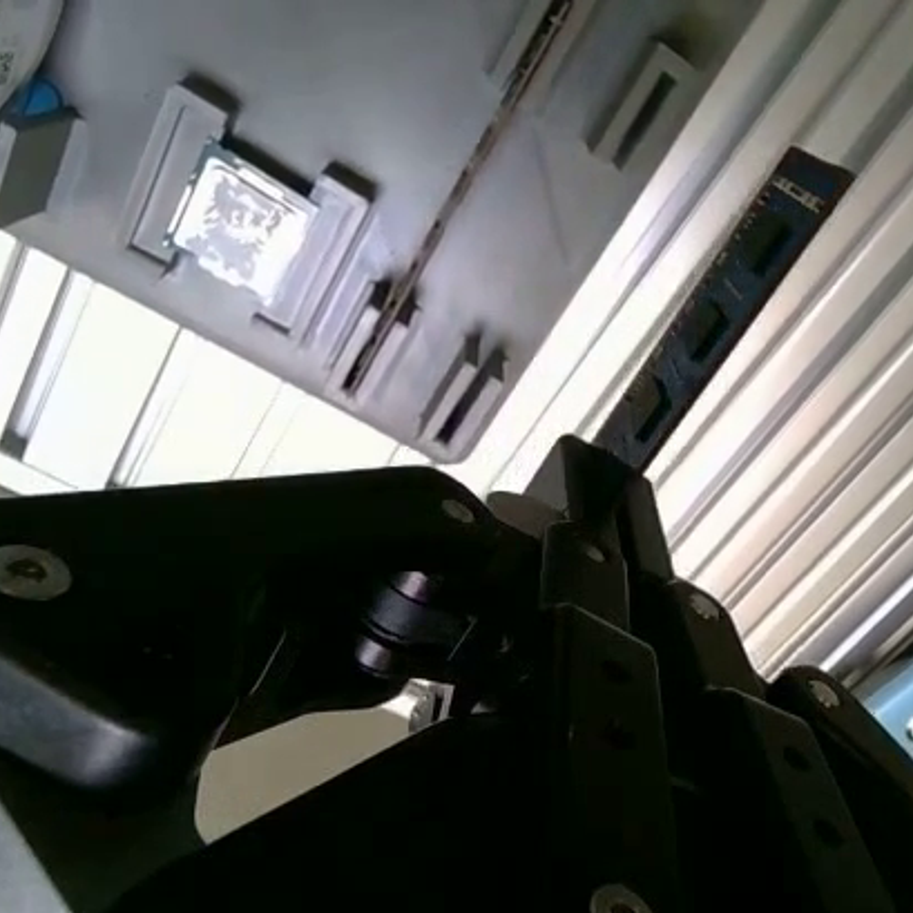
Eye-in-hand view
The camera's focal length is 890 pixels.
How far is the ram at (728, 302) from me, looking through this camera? 14 cm
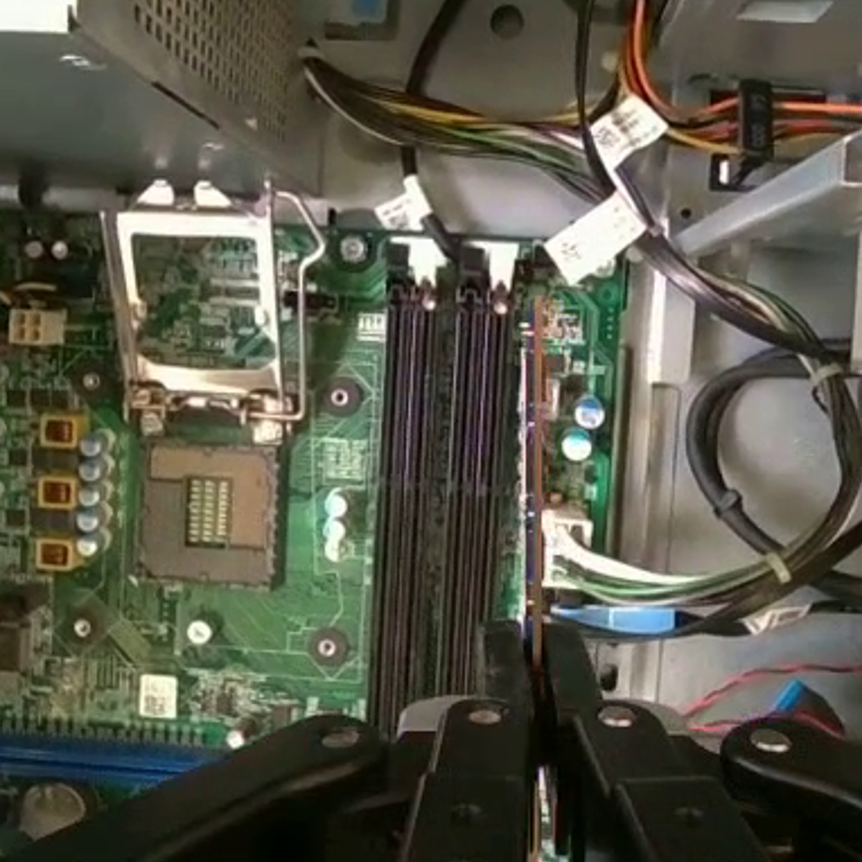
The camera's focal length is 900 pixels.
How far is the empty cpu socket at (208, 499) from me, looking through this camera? 27 cm
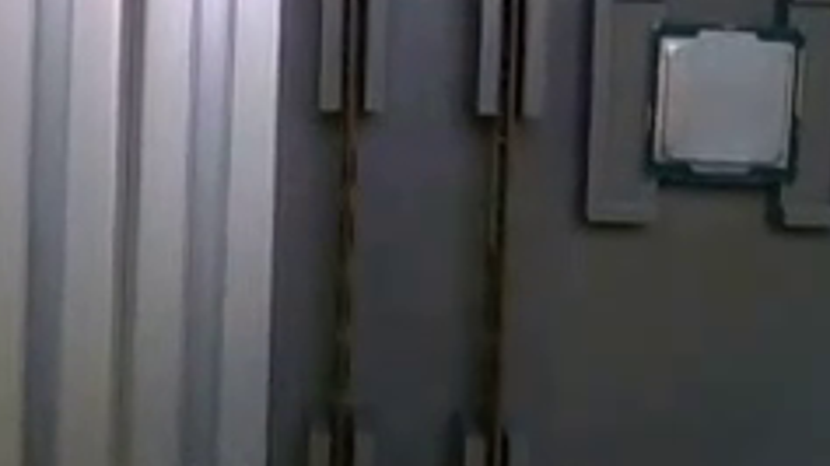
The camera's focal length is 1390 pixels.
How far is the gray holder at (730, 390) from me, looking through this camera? 34 cm
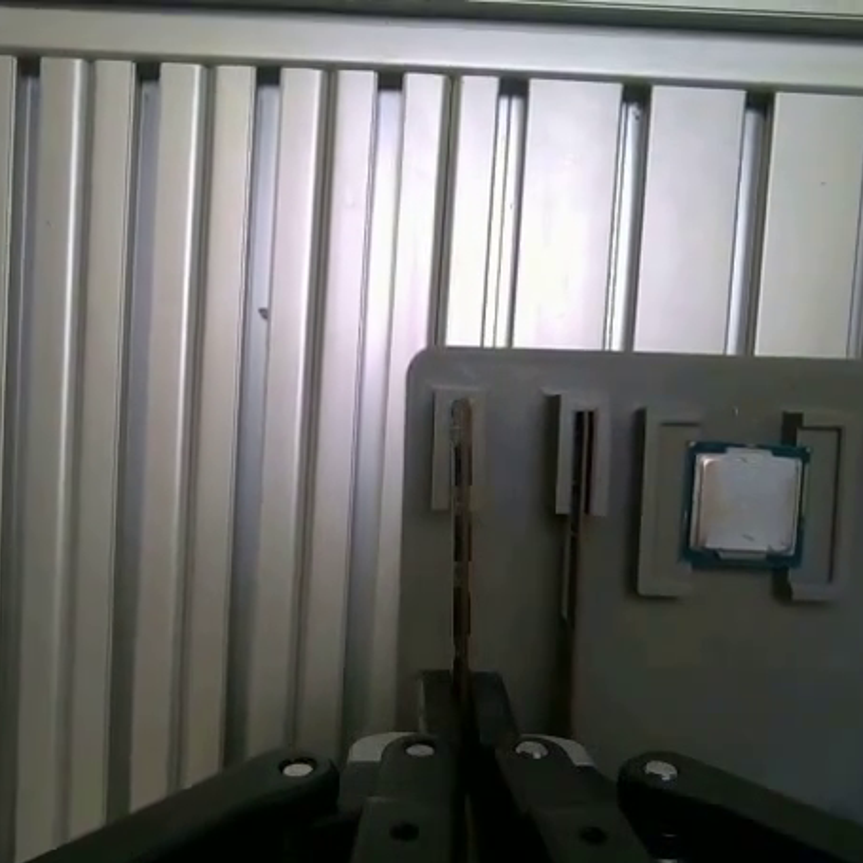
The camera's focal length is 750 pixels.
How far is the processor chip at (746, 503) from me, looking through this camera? 23 cm
